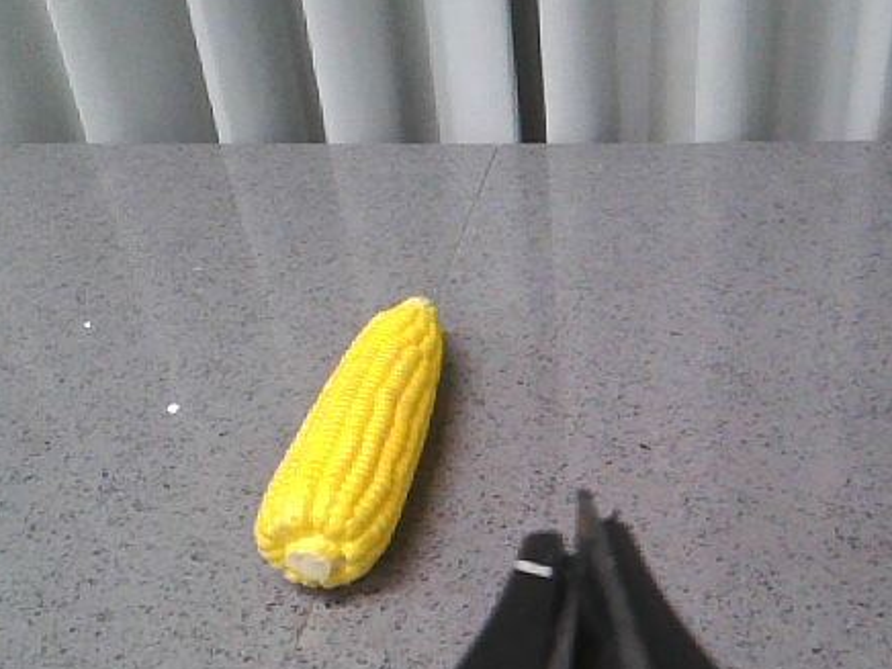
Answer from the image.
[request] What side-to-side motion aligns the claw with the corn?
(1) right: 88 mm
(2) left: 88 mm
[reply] (2)
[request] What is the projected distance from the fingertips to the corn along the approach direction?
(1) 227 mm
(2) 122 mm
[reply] (1)
